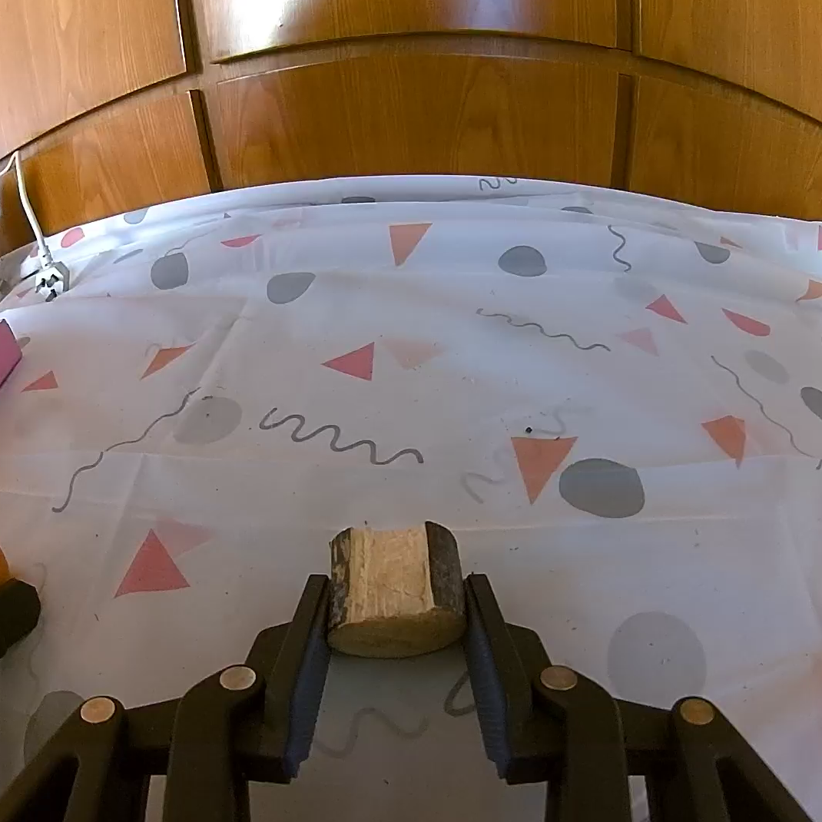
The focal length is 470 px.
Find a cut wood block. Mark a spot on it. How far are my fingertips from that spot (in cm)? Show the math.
Where the fingertips would meet: pixel (400, 590), depth ≈ 12.9 cm
Cut wood block: pixel (399, 597), depth ≈ 10.0 cm
Forward = object depth - fingertip depth = 10.0 - 12.9 = -2.9 cm
Right of the fingertips ≈ 0.0 cm
Down from the fingertips ≈ -0.7 cm
Straight-line distance = √(forward² + right² + down²) = √((-2.9)² + 0.0² + (-0.7)²) = 3.0 cm
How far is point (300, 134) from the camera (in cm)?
35.1
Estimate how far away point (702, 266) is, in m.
0.244
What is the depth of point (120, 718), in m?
0.062
